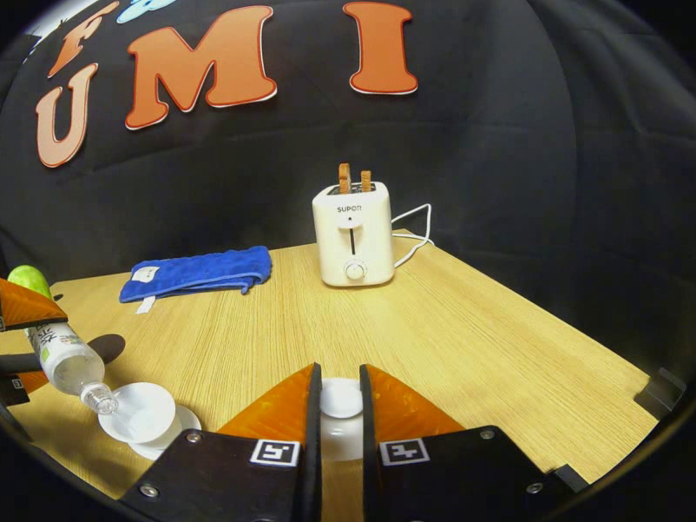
Which half of the photo could be discarded by mistake without losing the blue towel at x=235, y=269, left or right?
right
Which image half, left or right, should the arm drop a lid in so it shares a side with the blue towel at x=235, y=269?
left
